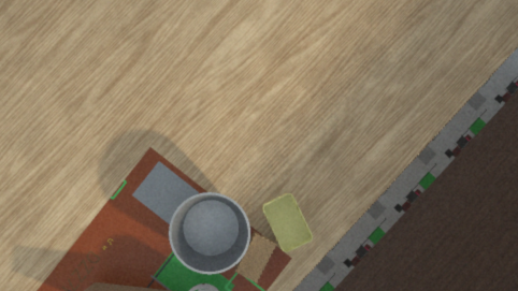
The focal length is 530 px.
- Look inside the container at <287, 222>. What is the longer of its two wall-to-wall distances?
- 85 millimetres
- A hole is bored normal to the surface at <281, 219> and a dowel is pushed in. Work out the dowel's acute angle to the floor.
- 90°
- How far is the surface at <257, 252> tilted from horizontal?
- 0°
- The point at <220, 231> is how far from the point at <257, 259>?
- 81 millimetres
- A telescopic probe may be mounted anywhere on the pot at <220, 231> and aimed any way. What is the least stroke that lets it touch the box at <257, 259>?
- 11 millimetres
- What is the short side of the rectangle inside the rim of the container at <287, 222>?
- 53 millimetres
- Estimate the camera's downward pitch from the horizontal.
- 84°
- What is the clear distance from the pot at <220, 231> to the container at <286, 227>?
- 39 millimetres
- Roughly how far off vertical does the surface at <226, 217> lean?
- 90°
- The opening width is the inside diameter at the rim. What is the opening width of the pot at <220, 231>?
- 117 millimetres
